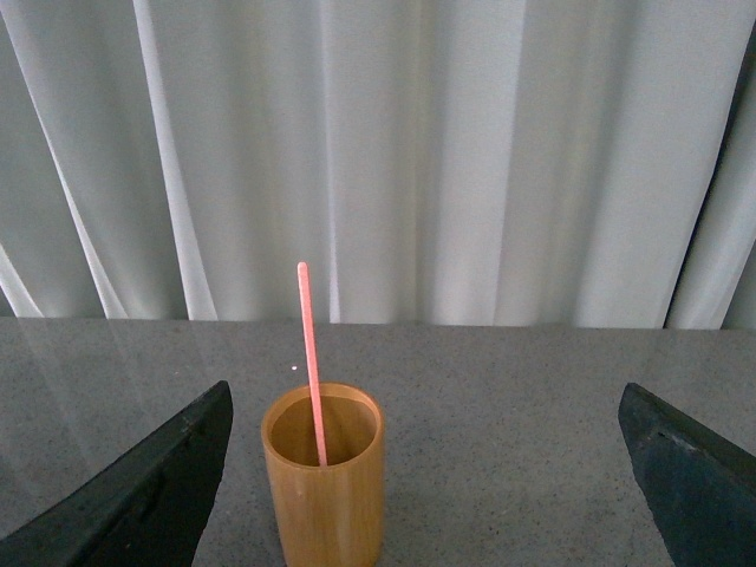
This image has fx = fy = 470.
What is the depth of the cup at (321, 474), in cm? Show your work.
Actual size: about 7.4 cm
Edge pixels: (268, 474), (382, 474)
Size in pixels = 382 - 268 = 114 px
Distance from the camera = focal length * actual size / size in pixels = 470 * 7.4 / 114 = 30.5 cm
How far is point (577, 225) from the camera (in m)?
0.590
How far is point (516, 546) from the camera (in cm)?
36.9
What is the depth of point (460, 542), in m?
0.372
